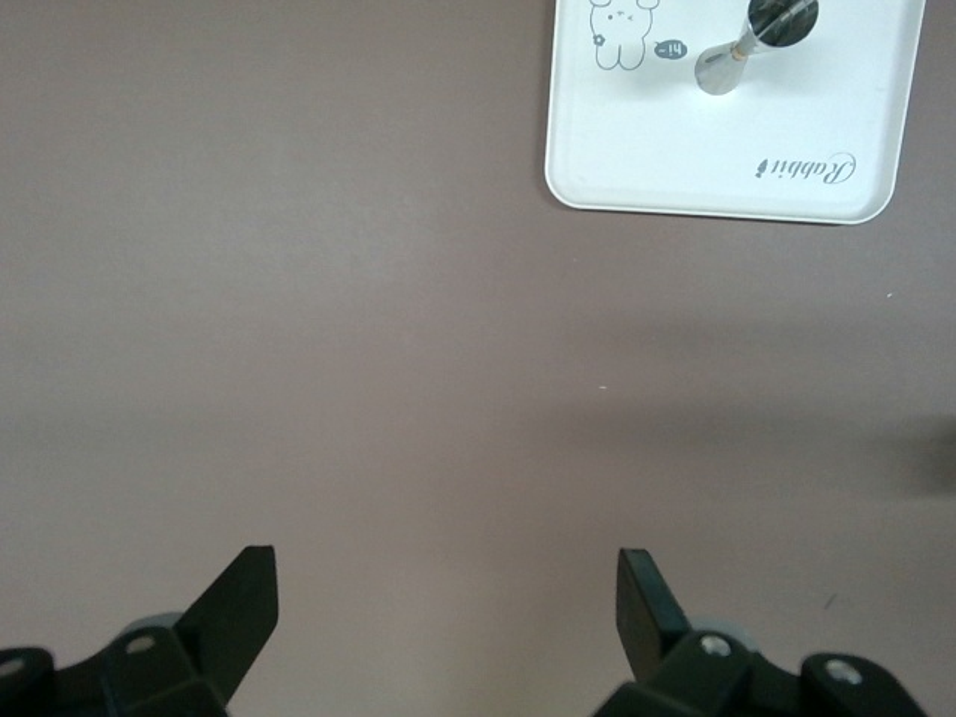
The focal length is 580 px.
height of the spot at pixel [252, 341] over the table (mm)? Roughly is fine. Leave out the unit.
0
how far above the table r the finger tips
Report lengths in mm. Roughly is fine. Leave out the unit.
391
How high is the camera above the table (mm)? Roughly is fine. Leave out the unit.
543
